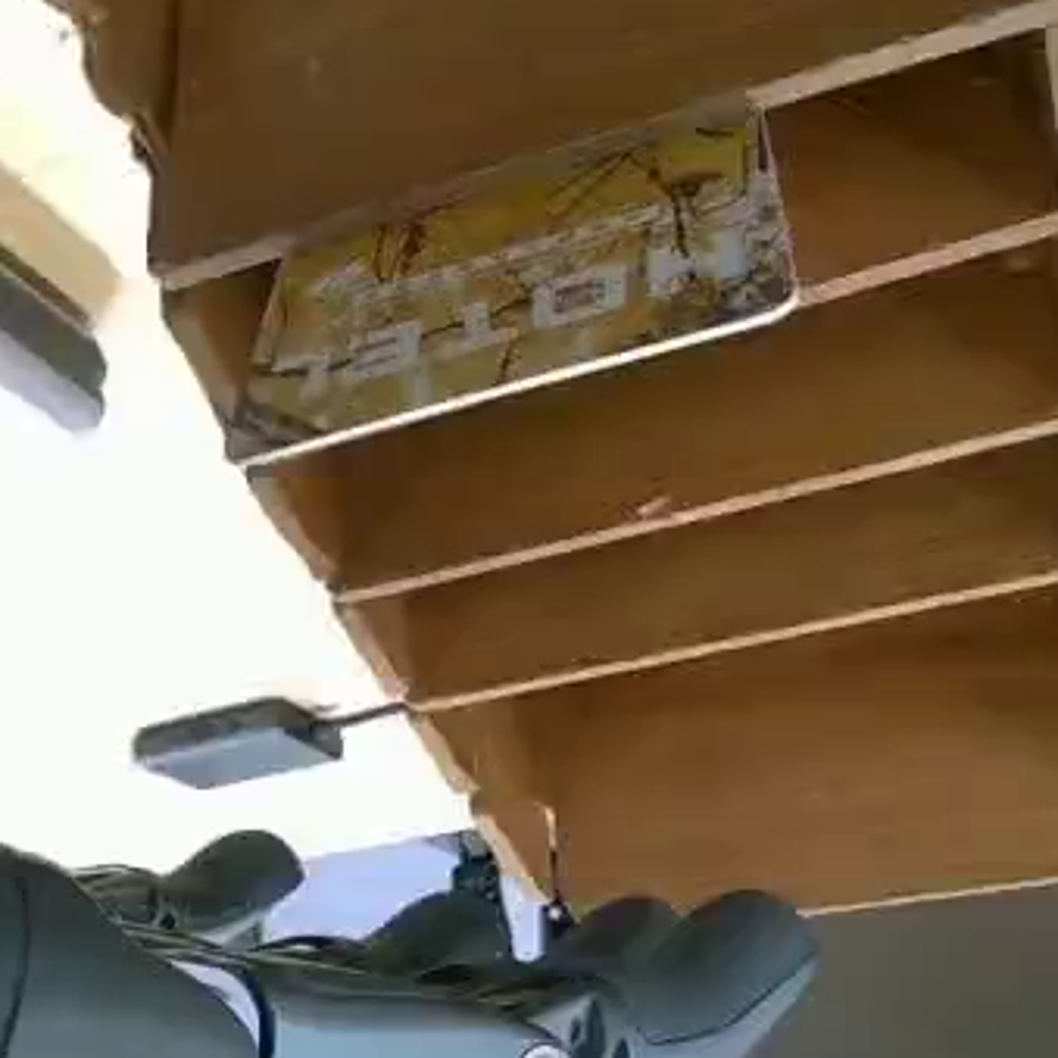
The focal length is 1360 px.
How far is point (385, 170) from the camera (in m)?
0.148
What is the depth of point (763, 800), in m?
0.233
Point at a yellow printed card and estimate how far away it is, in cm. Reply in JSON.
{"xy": [516, 282], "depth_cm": 12.9}
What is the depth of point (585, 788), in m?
0.247
